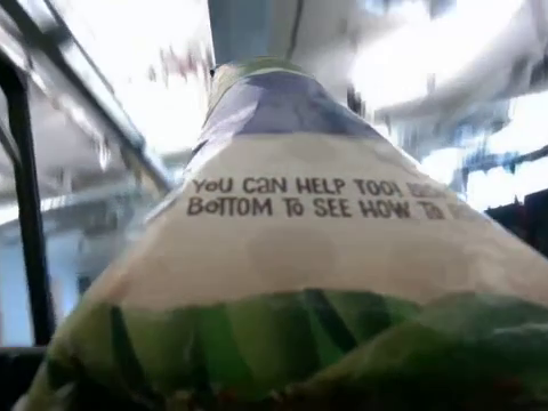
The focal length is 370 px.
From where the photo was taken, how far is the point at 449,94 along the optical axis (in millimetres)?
2926

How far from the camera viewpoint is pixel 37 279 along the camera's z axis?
71.5cm

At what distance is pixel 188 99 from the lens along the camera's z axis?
7.639ft

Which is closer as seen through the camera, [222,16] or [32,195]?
[32,195]

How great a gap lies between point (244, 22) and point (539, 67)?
2218 millimetres

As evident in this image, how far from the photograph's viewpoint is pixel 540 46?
8.224ft

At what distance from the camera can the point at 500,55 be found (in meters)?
2.567

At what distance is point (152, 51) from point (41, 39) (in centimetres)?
63.7

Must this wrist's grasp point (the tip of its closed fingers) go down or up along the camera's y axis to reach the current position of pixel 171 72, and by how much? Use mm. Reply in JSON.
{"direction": "up", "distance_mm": 779}

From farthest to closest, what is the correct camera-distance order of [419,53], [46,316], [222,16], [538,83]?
[538,83] → [419,53] → [222,16] → [46,316]

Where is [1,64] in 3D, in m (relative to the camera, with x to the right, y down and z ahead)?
(-0.564, -0.292, 0.728)

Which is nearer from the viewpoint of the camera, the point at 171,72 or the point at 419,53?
the point at 171,72

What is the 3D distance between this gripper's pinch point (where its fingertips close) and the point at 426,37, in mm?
2602

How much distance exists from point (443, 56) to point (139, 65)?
6.368 feet

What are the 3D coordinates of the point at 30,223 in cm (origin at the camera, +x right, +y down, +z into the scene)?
(-50.6, 3.7, 73.3)

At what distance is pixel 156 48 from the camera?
1.874 meters

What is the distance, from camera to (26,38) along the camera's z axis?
4.295 ft

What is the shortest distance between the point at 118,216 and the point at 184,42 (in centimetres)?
312.8

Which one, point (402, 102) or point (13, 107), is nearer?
point (13, 107)

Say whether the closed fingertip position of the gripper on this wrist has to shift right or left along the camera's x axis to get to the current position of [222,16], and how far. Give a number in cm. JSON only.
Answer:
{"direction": "left", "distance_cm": 25.6}

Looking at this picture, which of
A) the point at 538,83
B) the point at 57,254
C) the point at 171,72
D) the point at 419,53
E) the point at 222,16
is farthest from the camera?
the point at 57,254

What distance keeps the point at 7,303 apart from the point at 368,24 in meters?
3.895

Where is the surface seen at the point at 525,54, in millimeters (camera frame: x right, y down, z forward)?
(1692, -1019, 2574)

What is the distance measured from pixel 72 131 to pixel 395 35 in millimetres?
2700

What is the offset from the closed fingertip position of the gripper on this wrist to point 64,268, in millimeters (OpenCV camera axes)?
(-2472, 727, 4077)

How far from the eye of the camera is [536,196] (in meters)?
4.500

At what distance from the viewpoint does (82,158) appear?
145.25 inches
